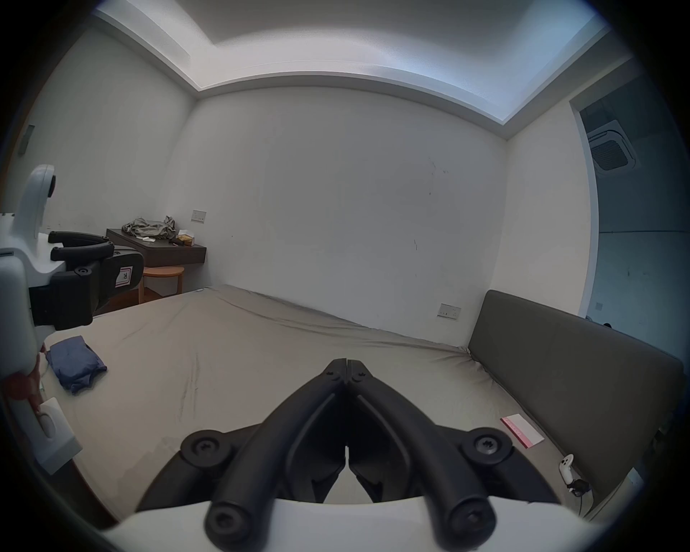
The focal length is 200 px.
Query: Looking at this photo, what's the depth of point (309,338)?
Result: Along the camera's viewing axis, point (309,338) is 1028 mm out.
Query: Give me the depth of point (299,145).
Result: As far as I can tell, point (299,145) is 1342 mm from the camera.
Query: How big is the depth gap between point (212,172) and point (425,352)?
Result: Behind point (425,352), at a greater camera distance, sits point (212,172), by 243 mm.
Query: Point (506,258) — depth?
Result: Point (506,258) is at a depth of 1178 mm.
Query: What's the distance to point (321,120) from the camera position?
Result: The estimated depth of point (321,120) from the camera is 1306 mm.
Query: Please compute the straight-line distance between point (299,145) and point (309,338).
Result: The Euclidean distance from point (299,145) to point (309,338) measures 1376 mm.
